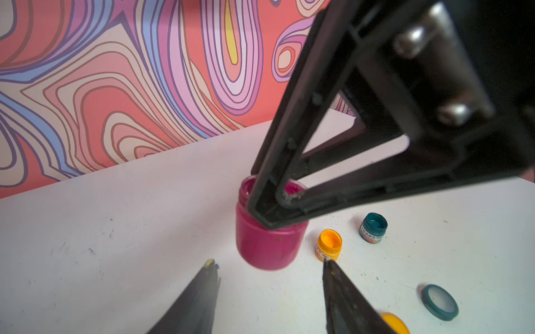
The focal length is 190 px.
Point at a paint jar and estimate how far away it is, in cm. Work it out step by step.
Pixel: (329, 240)
Edge pixels: (317, 242), (340, 249)
Size in pixels = sqrt((340 - 317)^2 + (249 - 242)^2) = 24 px
Actual size ≈ 3.2 cm
Depth = focal length * actual size / size in pixels = 190 * 3.2 / 24 = 25.3 cm
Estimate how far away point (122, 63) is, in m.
0.37
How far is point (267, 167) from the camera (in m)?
0.07
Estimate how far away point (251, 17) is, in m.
0.50
